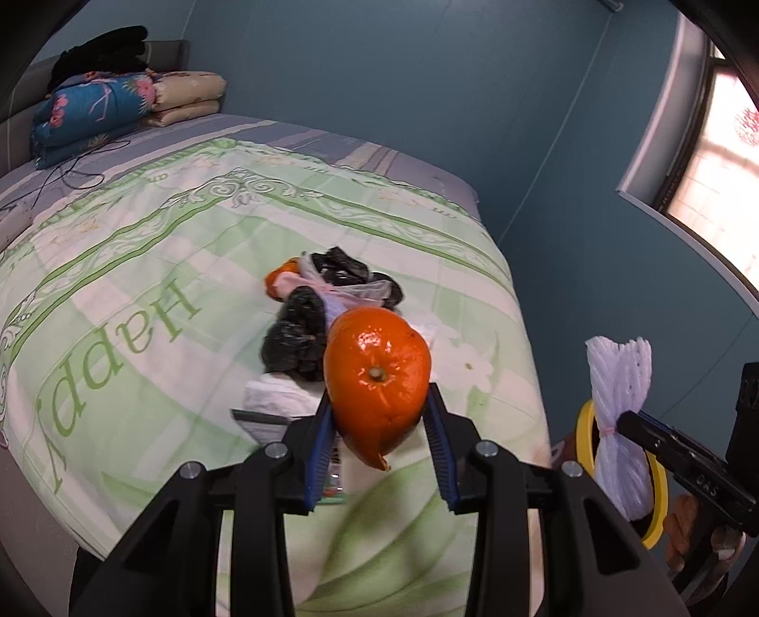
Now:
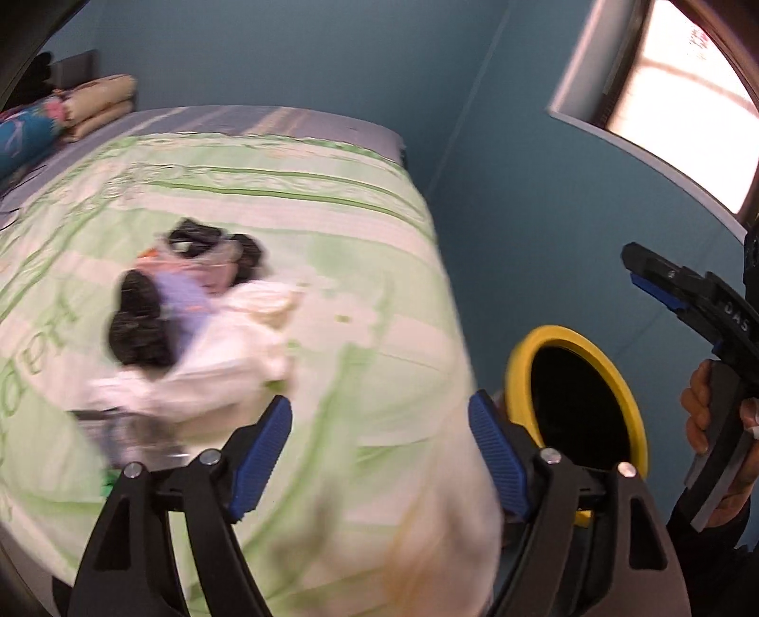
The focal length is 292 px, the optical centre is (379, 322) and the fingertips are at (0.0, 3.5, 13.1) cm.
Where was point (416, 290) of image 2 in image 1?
[515, 350]
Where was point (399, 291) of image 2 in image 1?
[505, 349]
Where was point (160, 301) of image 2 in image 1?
[328, 322]
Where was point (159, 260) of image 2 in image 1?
[306, 280]
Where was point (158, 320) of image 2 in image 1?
[326, 339]
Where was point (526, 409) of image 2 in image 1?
[592, 466]
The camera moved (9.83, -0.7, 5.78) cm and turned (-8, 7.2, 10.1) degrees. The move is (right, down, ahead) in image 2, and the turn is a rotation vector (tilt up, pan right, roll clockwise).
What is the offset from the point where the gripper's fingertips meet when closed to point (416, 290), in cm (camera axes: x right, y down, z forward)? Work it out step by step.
Same point in image 1: (515, 350)
Lens distortion: too large to triangulate
Estimated depth ≈ 33.9 cm
Right of the camera = (x − centre x) × depth ÷ focal length = (416 − 379) × 33.9 ÷ 292 = 4.3 cm
Down from the camera = (y − centre y) × depth ÷ focal length = (290 − 322) × 33.9 ÷ 292 = -3.7 cm
From the fingertips = (right, down, depth) − fingertips = (4.3, -3.7, 33.9) − (0.0, 3.5, 13.1) = (4.3, -7.2, 20.8) cm
Between the fingers? no
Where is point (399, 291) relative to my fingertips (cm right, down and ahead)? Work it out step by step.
Same point in image 1: (505, 349)
Lens distortion: too large to triangulate
Estimated depth ≈ 32.7 cm
Right of the camera = (x − centre x) × depth ÷ focal length = (399 − 379) × 32.7 ÷ 292 = 2.2 cm
Down from the camera = (y − centre y) × depth ÷ focal length = (291 − 322) × 32.7 ÷ 292 = -3.5 cm
From the fingertips = (right, down, depth) − fingertips = (2.2, -3.5, 32.7) − (0.0, 3.5, 13.1) = (2.2, -7.0, 19.6) cm
Between the fingers? no
